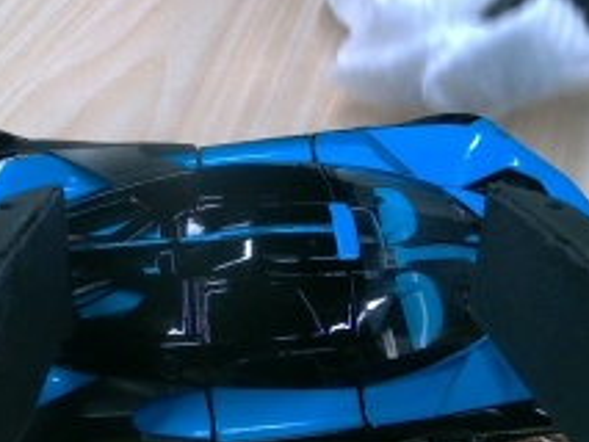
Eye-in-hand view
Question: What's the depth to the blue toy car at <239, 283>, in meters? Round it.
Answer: 0.09 m from the camera.

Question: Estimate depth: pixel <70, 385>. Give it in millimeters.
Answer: I'd estimate 85 mm.

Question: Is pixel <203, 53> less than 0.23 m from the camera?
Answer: Yes

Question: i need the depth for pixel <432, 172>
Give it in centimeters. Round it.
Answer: Maybe 12 cm.

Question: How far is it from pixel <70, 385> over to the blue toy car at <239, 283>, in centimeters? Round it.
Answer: About 3 cm apart.

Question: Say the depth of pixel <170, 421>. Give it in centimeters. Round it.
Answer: Looks like 8 cm.

